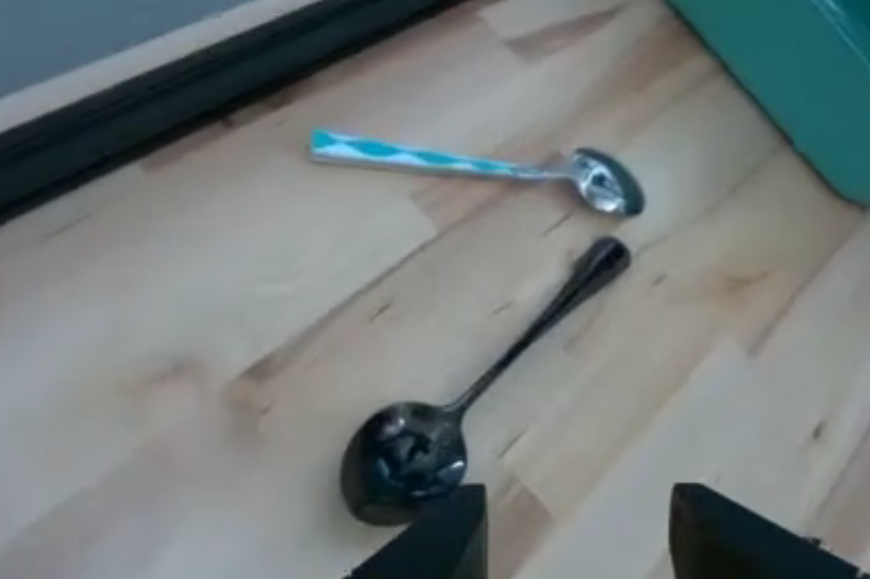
To slide the silver spoon @ (609, 191) away from the shiny spoon @ (405, 454), which way do I push it, right or left, from the camera's view?
right

If the photo were rotated 180 degrees, which side would the teal bin @ (812, 36) end up on, right or left?
left

Measuring x from the photo's centre, increasing to the left, is the silver spoon @ (609, 191)'s horizontal error positive or negative?
negative

